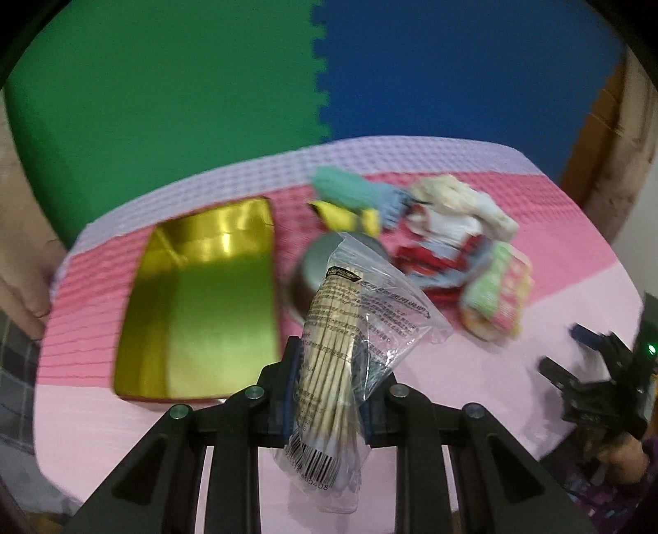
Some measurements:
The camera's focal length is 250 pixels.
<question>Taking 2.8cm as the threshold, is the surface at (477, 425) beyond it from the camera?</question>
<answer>yep</answer>
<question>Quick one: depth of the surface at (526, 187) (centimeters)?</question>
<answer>39.1cm</answer>
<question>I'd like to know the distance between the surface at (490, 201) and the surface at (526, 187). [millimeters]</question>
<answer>296mm</answer>
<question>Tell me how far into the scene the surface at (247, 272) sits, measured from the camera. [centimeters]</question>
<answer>27.0cm</answer>
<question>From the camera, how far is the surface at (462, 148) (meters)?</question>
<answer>0.463m</answer>
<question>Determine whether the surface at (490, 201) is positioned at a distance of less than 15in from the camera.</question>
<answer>yep</answer>
